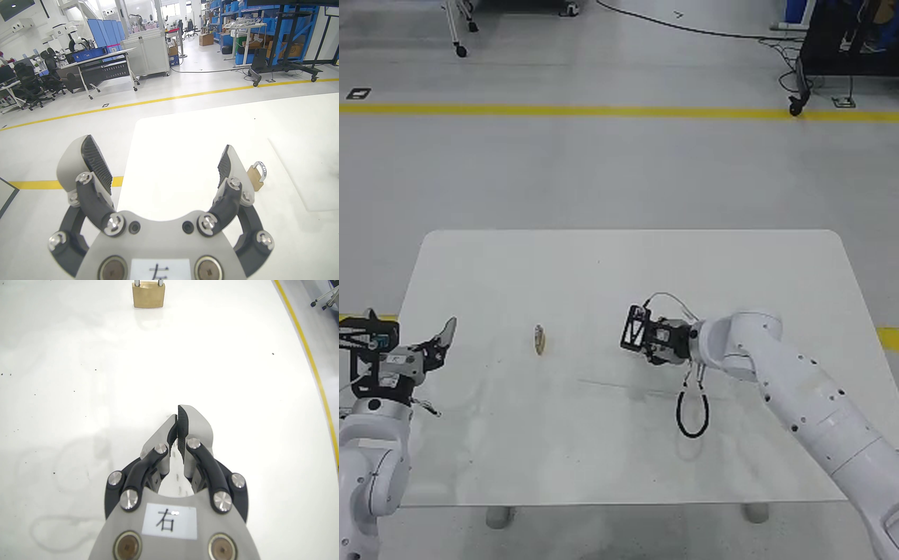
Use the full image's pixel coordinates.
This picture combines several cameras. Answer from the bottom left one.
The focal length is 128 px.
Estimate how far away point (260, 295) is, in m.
0.239
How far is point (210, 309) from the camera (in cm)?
20.9
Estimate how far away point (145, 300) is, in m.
0.178
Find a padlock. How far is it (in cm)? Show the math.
Location: (148, 296)
Endpoints: (133, 294), (164, 294)
Apparent size = 164 - 133 = 31 px
Real size ≈ 4.4 cm
Distance = focal length × real size / apparent size = 128 × 4.4 / 31 = 18.2 cm
